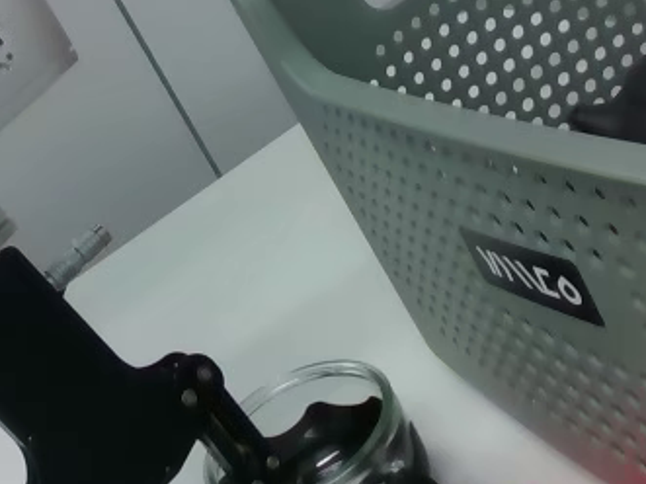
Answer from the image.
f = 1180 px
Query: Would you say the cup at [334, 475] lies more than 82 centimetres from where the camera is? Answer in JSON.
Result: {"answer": false}
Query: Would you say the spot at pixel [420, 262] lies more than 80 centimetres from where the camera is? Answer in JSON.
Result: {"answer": false}
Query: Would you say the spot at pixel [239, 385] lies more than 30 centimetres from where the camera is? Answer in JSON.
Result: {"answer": true}
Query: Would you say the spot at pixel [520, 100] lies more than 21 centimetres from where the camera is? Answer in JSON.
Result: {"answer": true}
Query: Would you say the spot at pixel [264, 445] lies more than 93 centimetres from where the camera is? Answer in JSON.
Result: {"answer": false}
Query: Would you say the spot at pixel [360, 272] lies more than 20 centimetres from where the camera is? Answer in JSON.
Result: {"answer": true}
